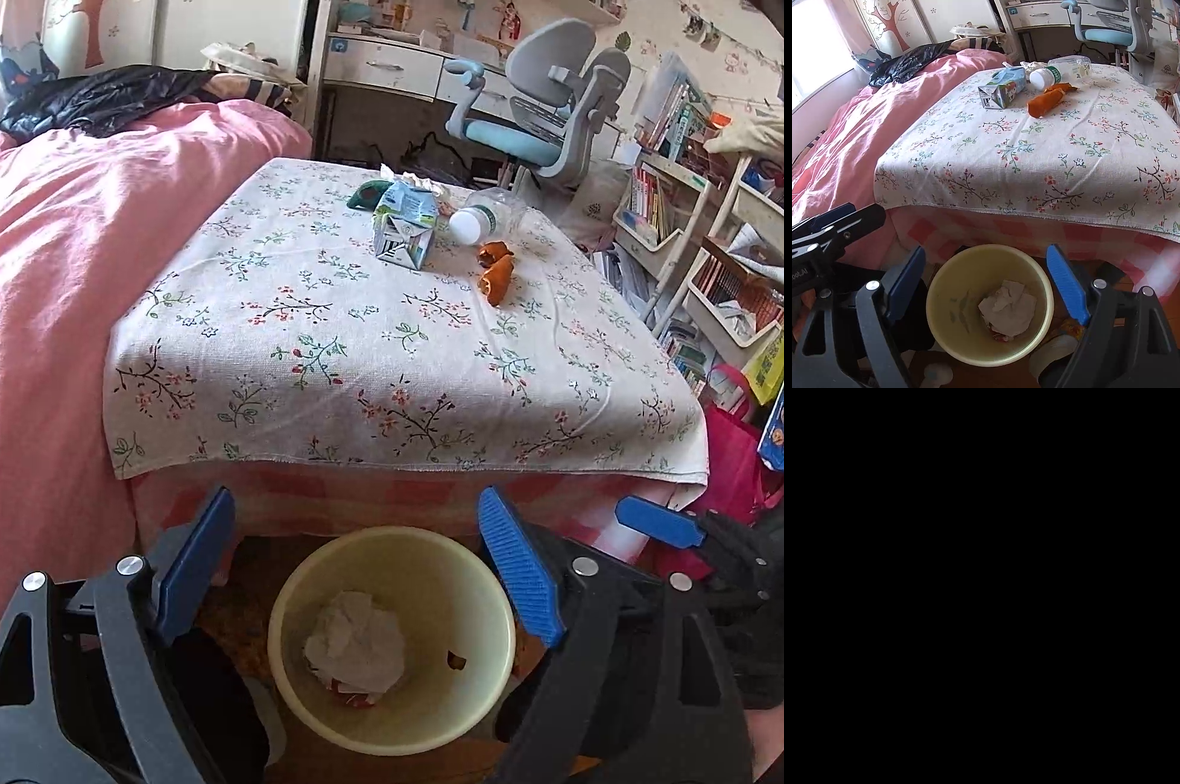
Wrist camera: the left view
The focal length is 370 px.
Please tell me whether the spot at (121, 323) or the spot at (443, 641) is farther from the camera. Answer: the spot at (443, 641)
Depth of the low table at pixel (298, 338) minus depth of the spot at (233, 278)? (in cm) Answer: -3.6 cm
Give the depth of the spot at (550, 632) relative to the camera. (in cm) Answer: 5.9 cm
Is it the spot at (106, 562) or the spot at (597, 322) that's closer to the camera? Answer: the spot at (106, 562)
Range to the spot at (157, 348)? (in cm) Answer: 18.5 cm
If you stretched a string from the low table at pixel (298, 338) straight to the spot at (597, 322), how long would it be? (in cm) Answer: 30.1 cm
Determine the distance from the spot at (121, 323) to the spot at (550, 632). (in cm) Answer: 26.4 cm
